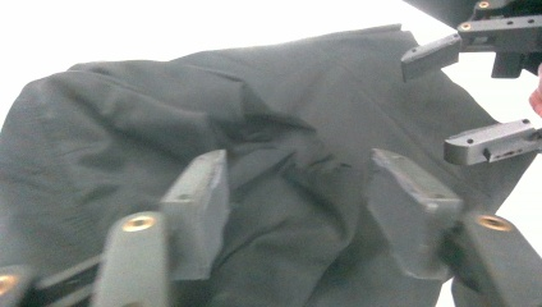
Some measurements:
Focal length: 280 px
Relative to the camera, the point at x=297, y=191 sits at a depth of 17.3 cm.
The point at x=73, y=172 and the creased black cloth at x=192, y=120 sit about 7.0 cm from each other.
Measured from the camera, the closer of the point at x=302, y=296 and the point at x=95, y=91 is the point at x=302, y=296.
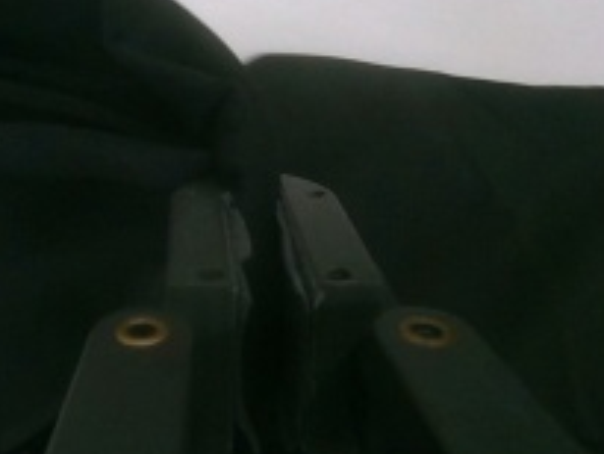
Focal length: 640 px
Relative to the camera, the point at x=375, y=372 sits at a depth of 7.6 cm.
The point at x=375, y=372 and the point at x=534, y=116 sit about 23.7 cm from each other.
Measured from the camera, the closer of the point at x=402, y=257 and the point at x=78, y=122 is the point at x=78, y=122.
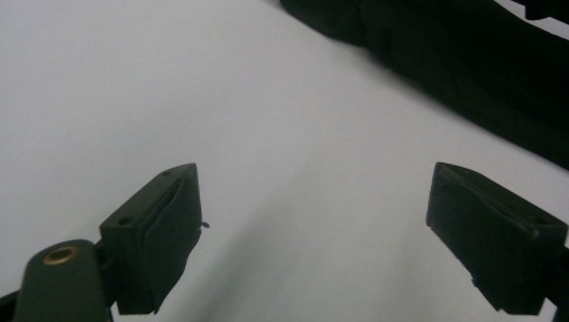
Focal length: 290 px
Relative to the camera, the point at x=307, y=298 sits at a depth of 13.3 cm.
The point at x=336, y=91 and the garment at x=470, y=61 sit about 13.5 cm from each other.
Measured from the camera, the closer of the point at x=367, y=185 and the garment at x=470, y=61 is the point at x=367, y=185.
